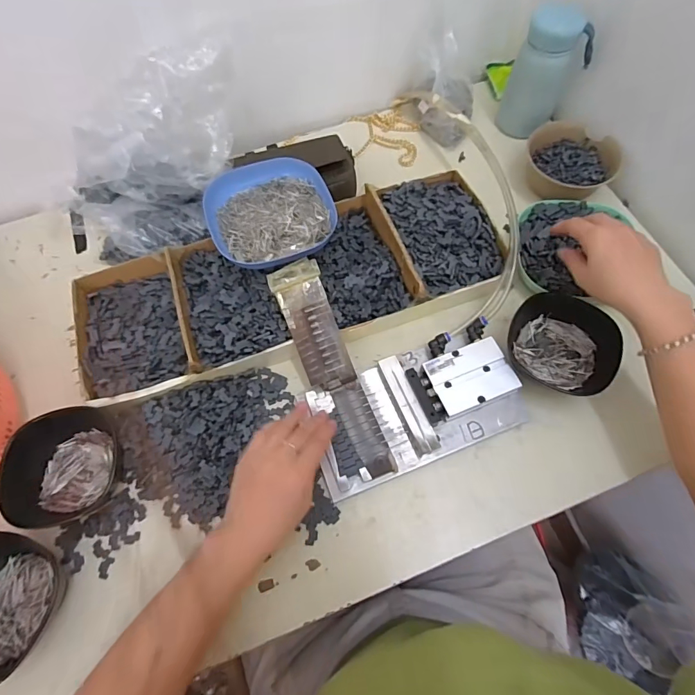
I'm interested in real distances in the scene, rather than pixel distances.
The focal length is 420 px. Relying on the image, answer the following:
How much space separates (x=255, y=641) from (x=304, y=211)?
17.30 inches

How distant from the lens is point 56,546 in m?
0.41

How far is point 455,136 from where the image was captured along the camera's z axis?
23.69 inches

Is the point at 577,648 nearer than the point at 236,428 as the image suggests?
No

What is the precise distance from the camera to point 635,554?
2.704 feet

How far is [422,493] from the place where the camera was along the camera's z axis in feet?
1.37

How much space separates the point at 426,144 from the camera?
0.62 metres

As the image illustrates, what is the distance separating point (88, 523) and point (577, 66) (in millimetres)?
778

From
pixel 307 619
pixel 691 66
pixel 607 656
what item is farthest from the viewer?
pixel 607 656

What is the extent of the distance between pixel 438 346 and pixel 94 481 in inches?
14.85

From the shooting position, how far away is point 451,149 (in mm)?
609

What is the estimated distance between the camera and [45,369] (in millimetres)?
487

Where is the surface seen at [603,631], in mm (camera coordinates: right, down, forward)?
(442, 490, 732)

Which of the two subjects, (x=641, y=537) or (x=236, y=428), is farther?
(x=641, y=537)

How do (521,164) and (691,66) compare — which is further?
(521,164)

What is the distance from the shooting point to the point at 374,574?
394mm

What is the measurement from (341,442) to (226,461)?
4.67 inches

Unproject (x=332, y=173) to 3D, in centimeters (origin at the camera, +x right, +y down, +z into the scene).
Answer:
(-1.9, -22.2, 54.0)

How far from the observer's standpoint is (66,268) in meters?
0.55

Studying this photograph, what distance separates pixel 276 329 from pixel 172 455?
0.17 meters

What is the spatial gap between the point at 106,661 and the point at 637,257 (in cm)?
54.1

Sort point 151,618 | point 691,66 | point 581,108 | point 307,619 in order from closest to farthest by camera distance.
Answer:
point 151,618, point 307,619, point 691,66, point 581,108

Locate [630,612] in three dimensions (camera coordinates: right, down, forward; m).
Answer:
(0.486, 0.455, 0.729)
